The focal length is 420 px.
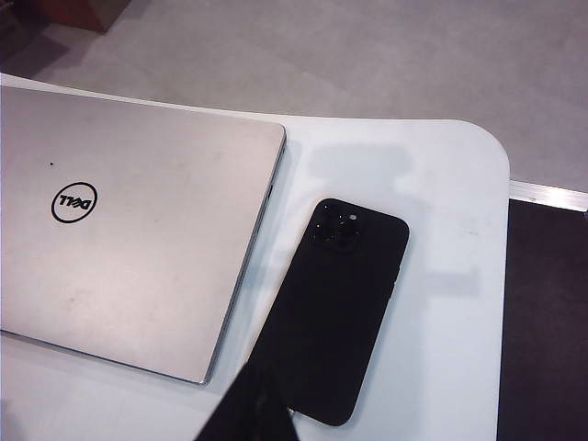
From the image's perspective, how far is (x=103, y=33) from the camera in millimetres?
1553

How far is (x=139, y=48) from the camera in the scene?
149.7 cm

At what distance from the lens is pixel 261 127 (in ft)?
1.255

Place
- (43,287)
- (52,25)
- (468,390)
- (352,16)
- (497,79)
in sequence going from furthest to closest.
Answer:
(52,25), (352,16), (497,79), (43,287), (468,390)

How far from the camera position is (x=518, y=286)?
460 mm

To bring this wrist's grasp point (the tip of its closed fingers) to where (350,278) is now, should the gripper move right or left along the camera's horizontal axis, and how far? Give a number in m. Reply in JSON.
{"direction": "right", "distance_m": 0.048}

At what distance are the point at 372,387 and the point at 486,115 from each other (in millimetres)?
1137

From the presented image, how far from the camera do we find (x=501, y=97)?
4.098 ft

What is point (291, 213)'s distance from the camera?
36.2cm

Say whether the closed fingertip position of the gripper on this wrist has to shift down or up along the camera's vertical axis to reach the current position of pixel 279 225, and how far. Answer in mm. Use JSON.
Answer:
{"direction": "up", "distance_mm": 32}

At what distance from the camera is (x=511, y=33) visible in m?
1.360

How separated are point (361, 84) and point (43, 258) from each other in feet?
3.788

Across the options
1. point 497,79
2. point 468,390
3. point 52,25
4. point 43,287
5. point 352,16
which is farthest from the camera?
point 52,25

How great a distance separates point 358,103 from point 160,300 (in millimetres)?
1099

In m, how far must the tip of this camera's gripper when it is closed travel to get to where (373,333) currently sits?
0.219

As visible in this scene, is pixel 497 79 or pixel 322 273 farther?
pixel 497 79

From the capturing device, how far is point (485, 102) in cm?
124.7

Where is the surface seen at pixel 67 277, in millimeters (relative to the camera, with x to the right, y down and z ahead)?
(-184, 46, 333)

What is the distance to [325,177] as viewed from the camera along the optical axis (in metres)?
0.376

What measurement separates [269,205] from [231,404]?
0.290 m

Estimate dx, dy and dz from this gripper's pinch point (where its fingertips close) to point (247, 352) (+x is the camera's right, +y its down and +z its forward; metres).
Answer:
(-0.030, 0.062, 0.216)

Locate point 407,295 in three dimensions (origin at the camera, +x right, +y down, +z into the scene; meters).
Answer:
(0.083, 0.059, 0.321)

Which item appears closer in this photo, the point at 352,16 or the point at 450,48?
the point at 450,48

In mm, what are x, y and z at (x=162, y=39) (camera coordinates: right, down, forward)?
(-492, -643, 1506)

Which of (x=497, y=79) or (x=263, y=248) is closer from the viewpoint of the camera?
(x=263, y=248)

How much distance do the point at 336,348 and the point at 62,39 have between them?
172.7 cm

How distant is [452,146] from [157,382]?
1.027 feet
